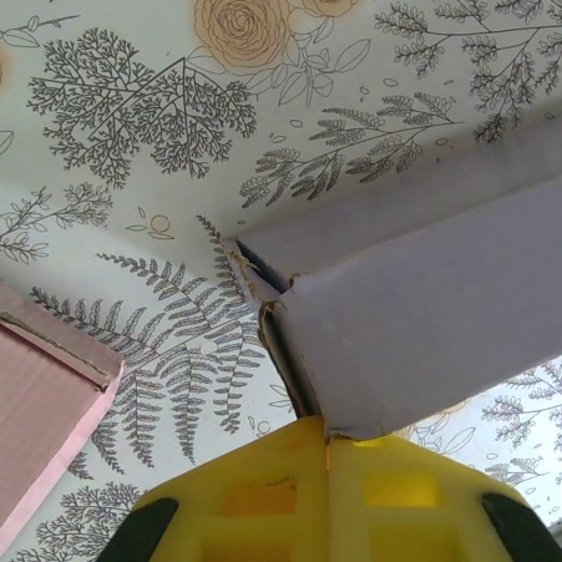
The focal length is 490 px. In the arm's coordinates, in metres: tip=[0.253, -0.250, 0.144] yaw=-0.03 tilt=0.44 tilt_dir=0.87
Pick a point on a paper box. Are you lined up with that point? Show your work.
Paper box: pixel (15, 386)
Going straight down, the gripper lands at: (246, 310)
Gap right in the image: about -0.085 m
Gap up in the image: about -0.015 m
Image right, in the arm's axes = (cos(yaw), sin(yaw)) = (cos(-0.03), sin(-0.03)) = (1.000, -0.030)
Image up, in the arm's axes = (-sin(yaw), cos(yaw)) = (0.030, 1.000)
Move = gap right * image right + gap up * image up = -0.085 * (1.000, -0.030) + (-0.015) * (0.030, 1.000) = (-0.085, -0.012) m
Target = tip + move = (0.253, -0.250) + (-0.085, -0.012) = (0.168, -0.262) m
Length of the move = sqrt((-0.085)^2 + (-0.012)^2) = 0.086 m
Lined up (within 0.02 m)? 0.086 >= 0.02, so no
